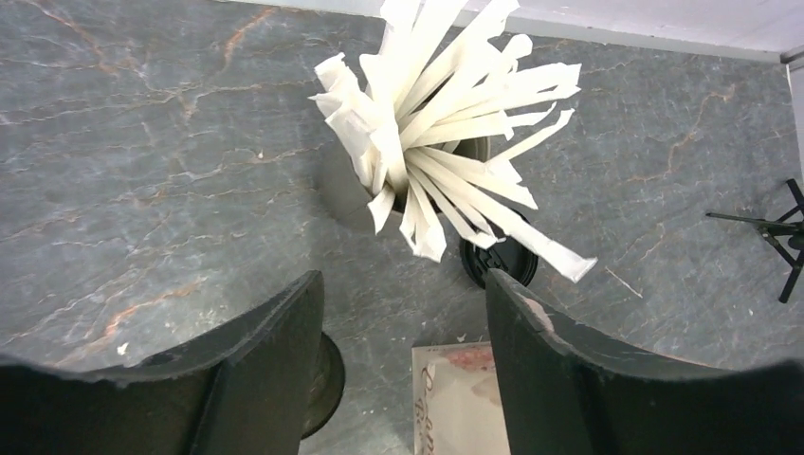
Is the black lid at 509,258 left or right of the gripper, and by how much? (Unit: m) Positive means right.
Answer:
0.115
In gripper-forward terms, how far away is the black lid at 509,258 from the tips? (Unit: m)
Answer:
0.182
